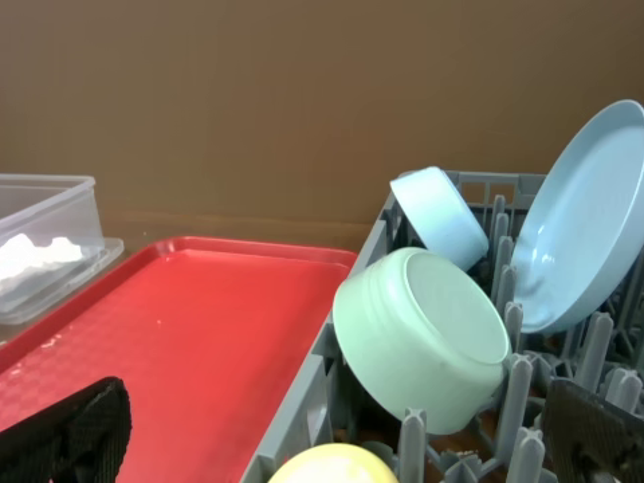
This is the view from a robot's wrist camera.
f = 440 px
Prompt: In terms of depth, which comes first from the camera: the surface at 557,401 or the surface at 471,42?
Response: surface at 557,401

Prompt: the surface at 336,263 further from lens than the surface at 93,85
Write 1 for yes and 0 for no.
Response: 0

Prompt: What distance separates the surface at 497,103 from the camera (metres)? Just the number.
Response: 0.530

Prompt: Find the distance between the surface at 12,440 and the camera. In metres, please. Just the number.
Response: 0.066

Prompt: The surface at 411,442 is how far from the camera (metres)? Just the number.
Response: 0.210

